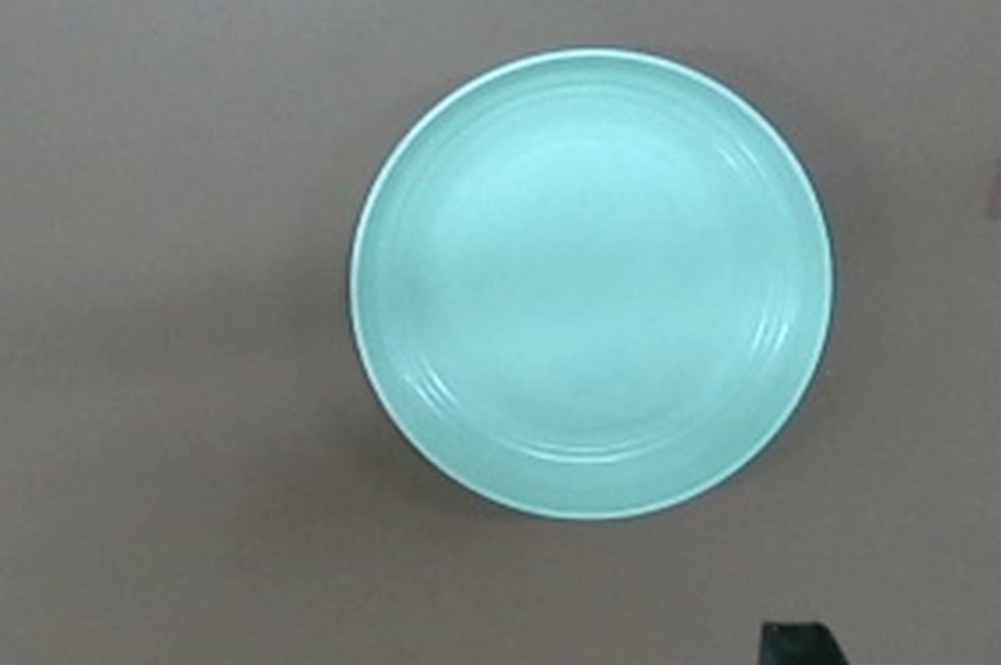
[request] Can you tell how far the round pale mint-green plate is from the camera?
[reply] 22.6 inches
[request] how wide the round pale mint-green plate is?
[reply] 7.8 inches
